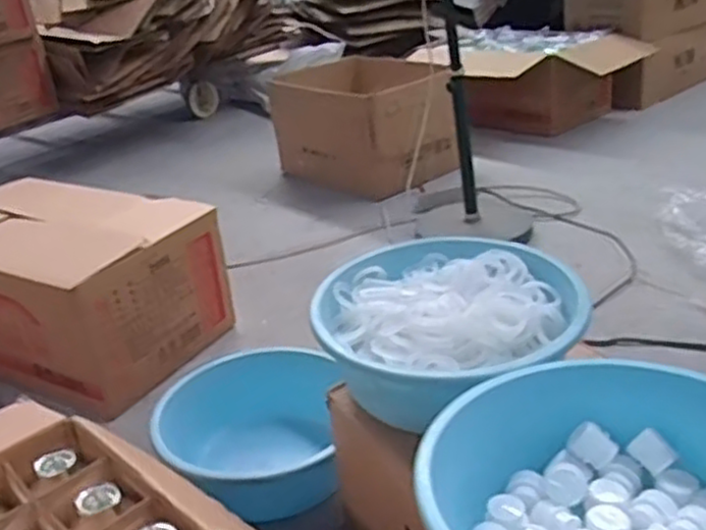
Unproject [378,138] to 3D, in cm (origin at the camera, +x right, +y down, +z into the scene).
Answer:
(7.7, -38.4, 227.7)

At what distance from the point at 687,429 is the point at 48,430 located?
809 millimetres

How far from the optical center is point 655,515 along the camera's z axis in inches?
29.63

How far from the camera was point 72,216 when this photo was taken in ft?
5.282

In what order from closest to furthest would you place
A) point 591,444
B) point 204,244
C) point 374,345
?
1. point 591,444
2. point 374,345
3. point 204,244

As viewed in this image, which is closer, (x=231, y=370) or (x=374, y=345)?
(x=374, y=345)

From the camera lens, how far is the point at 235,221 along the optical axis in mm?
2339

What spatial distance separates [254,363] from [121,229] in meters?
0.416

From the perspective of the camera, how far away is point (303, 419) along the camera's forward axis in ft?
4.444

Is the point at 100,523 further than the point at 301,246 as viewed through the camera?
No

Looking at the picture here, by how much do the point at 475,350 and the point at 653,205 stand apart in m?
1.273

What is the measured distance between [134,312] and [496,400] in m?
0.814

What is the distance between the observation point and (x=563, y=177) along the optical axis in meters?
2.221

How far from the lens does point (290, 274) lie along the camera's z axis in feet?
6.592

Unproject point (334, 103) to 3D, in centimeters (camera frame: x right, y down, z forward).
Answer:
(-5.8, -50.4, 234.3)

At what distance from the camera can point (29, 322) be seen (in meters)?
1.457

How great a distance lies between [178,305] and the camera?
155.2 cm

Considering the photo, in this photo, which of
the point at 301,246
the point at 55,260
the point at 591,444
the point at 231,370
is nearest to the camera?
the point at 591,444

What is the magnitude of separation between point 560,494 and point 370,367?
0.257 meters

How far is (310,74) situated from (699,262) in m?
1.455

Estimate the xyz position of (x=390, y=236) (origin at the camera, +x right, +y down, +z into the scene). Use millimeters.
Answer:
(106, -79, 2118)

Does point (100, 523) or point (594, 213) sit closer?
point (100, 523)

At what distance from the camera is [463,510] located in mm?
805
